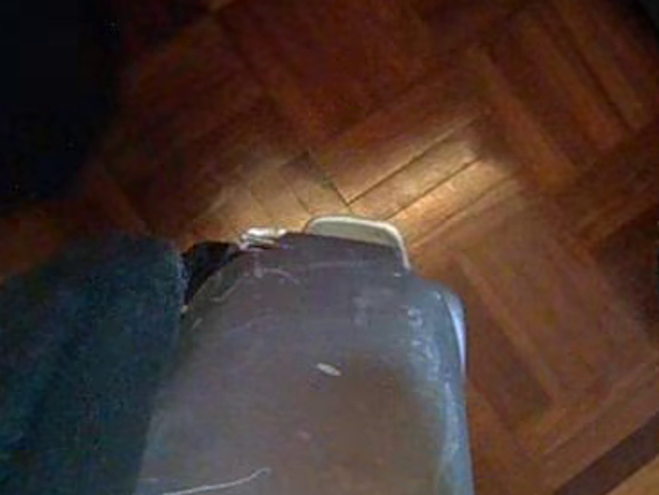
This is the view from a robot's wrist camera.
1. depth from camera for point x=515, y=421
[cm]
50.0 cm.
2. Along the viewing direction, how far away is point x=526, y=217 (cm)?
51.7 cm.
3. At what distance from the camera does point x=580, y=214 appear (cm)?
51.4 cm.
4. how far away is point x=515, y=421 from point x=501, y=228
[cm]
13.9 cm.
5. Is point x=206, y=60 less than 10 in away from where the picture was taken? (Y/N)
N.
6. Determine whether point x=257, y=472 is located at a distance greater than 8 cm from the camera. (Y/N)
Y.
